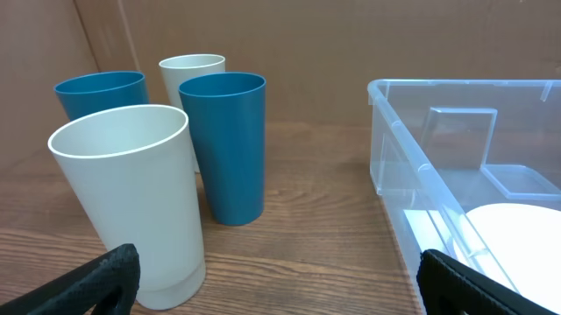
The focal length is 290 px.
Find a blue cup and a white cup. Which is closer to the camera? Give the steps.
Blue cup: at (223, 96), depth: about 25.5 cm
White cup: at (125, 166), depth: about 17.3 cm
Compare the depths: 17.3 < 25.5
Answer: white cup
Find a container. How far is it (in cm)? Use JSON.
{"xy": [466, 151], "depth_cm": 42.0}
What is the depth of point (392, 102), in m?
0.384
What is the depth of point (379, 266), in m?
0.291
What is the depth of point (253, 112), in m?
0.280
